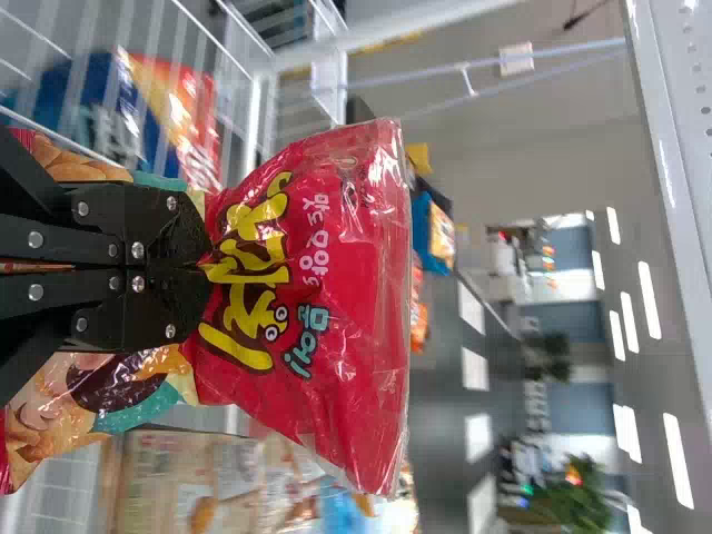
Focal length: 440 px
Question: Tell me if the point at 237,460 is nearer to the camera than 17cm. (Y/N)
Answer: N

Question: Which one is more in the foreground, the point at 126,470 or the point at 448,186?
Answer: The point at 126,470 sits closer.

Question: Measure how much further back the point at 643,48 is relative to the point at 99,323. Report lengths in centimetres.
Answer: 18.6cm behind.

